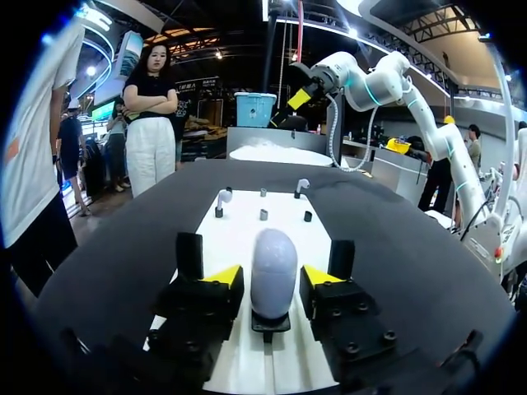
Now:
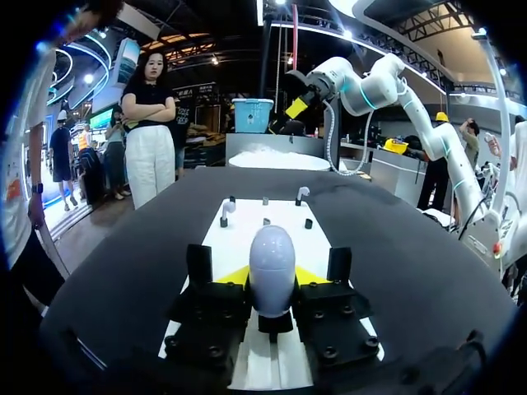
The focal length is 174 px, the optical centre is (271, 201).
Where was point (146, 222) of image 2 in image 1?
[141, 212]
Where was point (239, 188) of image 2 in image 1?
[238, 180]
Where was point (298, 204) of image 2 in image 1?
[297, 197]
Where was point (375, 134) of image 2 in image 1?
[377, 133]
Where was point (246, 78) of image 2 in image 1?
[250, 73]
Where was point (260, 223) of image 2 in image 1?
[257, 214]
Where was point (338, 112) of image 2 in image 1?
[341, 108]
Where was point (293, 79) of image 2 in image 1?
[297, 71]
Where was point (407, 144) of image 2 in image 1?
[409, 144]
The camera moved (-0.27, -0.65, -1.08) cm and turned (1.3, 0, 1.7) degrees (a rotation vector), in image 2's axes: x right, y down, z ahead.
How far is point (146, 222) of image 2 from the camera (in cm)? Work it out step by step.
In image 1: (141, 212)
Lens distortion: too large to triangulate
Depth by eye ≈ 23.2 cm
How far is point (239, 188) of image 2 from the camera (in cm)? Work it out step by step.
In image 1: (238, 180)
Lens distortion: small
Corrected for the turn = (238, 180) rotated by (-1.3, 0, -1.7) degrees = (238, 185)
Disparity in y = 185 - 188 = -3 px, too small to triangulate
Depth by eye ≈ 42.6 cm
